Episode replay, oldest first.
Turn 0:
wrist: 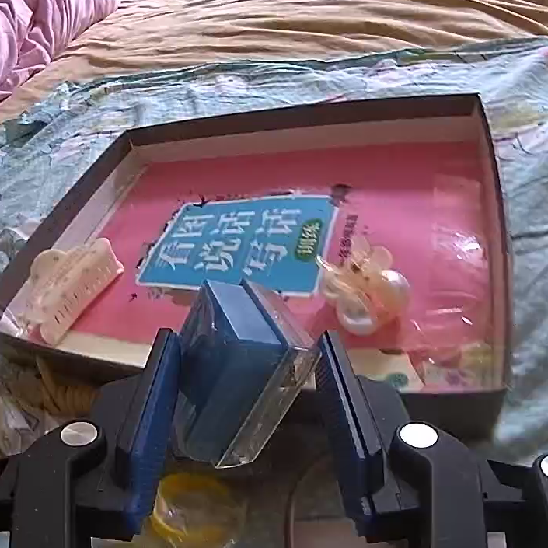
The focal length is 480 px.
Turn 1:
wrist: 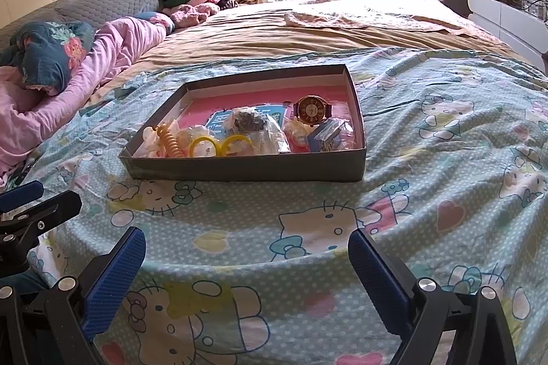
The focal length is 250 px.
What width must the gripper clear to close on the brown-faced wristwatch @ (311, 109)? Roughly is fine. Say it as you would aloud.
Four centimetres
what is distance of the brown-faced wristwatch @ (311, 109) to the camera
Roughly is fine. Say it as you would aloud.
Twenty-eight centimetres
